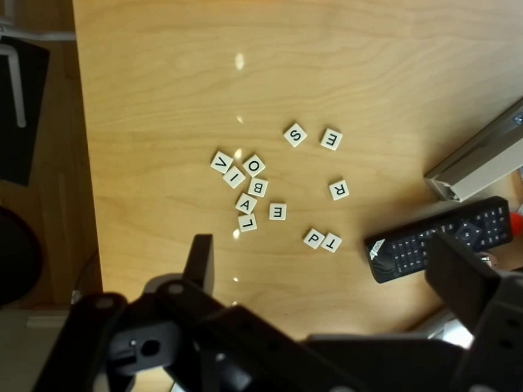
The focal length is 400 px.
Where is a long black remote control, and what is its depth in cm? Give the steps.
Location: (419, 248)
Edges: (368, 261), (509, 216)
Size in the image = √((509 − 368)² + (261 − 216)²) = 148 px
Actual size ≈ 15.2 cm
Depth = focal length × actual size / size in the image = 400 × 15.2 / 148 = 41.1 cm
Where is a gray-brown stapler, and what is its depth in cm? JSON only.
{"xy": [501, 152], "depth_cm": 38.7}
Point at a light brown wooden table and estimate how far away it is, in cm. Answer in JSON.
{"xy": [158, 98], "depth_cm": 41.0}
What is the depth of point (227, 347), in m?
0.09
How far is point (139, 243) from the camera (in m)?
0.46
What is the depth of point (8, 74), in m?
1.11
